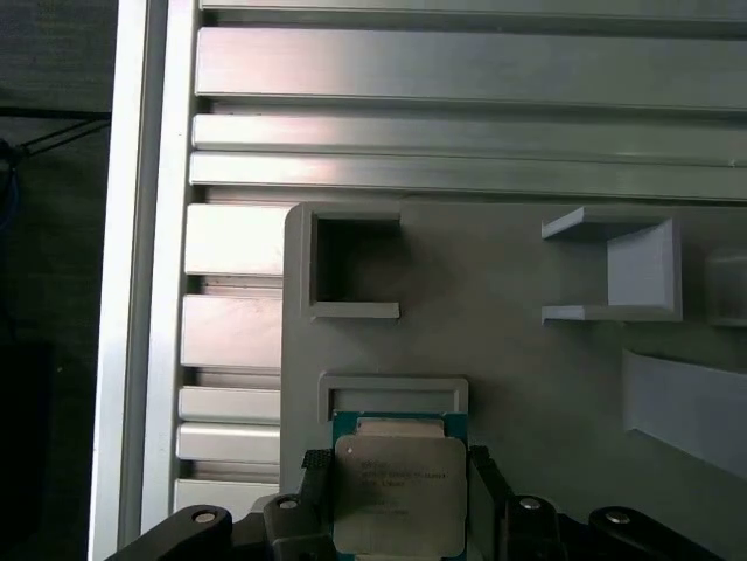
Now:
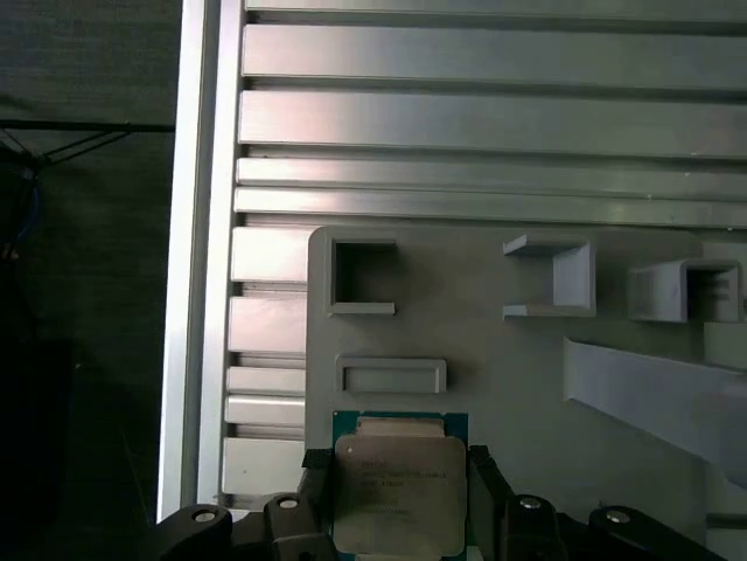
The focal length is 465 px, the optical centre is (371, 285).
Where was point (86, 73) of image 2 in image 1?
[69, 60]
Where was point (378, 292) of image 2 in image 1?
[377, 289]
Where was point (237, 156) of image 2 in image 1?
[193, 112]
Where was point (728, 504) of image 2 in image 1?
out of view
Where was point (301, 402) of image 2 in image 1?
[275, 433]
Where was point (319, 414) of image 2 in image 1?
[297, 445]
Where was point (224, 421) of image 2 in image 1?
[175, 456]
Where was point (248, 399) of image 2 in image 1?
[205, 428]
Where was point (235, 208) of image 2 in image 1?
[190, 179]
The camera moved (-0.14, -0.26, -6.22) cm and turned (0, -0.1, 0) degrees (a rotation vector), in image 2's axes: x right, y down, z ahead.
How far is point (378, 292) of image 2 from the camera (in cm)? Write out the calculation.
Match in image 1: (377, 289)
Lens distortion: small
Without the rotation = (377, 289) rotated by (0, 0.1, 0) degrees = (378, 289)
Shift in y = 289 - 292 = -3 px, too small to triangulate
Depth: about 25.6 cm
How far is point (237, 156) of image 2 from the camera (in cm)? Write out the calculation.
Match in image 1: (193, 112)
Lens distortion: small
Without the rotation = (193, 112) rotated by (0, 0.1, 0) degrees = (194, 112)
Shift in y = 112 - 156 = -44 px
Pixels from centre = 112 - 285 = -173 px
Depth = (focal length * move down - pixels from centre * move ahead) / shift = (465 * (-0.26) - (-173) * (-6.22)) / (-44) = (-120.9 - 1076.06) / (-44) = -1196.96 / (-44) = 27.2 cm
